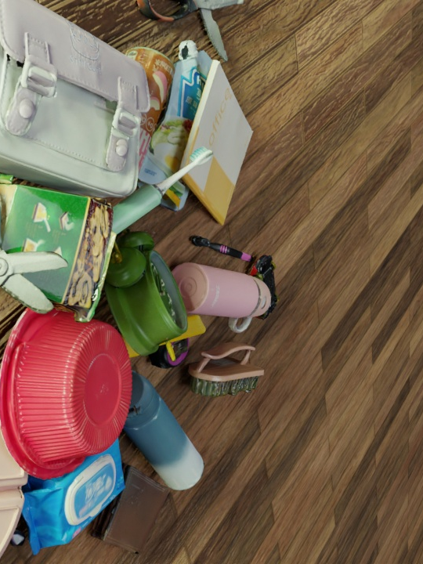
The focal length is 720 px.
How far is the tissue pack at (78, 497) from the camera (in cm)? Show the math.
Opposite edges: (22, 516), (123, 473)
Physical size parallel to the image plane ≈ 12.6 cm
Apparent size = √((123 - 22)² + (516 - 473)²) = 110 px
Distance = focal length × physical size / apparent size = 720 × 12.6 / 110 = 82.5 cm
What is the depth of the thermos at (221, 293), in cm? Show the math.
Opposite edges: (171, 273), (270, 306)
Physical size parallel to the image plane ≈ 14.4 cm
Apparent size = √((270 - 171)² + (306 - 273)²) = 104 px
Distance = focal length × physical size / apparent size = 720 × 14.4 / 104 = 99.7 cm
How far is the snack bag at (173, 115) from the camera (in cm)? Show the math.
Opposite edges: (158, 52), (174, 211)
Physical size parallel to the image plane ≈ 19.2 cm
Apparent size = √((174 - 158)² + (211 - 52)²) = 160 px
Distance = focal length × physical size / apparent size = 720 × 19.2 / 160 = 86.4 cm
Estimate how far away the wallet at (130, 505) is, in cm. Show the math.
Opposite edges: (149, 477), (113, 545)
Physical size parallel to the image plane ≈ 10.2 cm
Apparent size = √((149 - 113)² + (545 - 477)²) = 77 px
Distance = focal length × physical size / apparent size = 720 × 10.2 / 77 = 95.4 cm
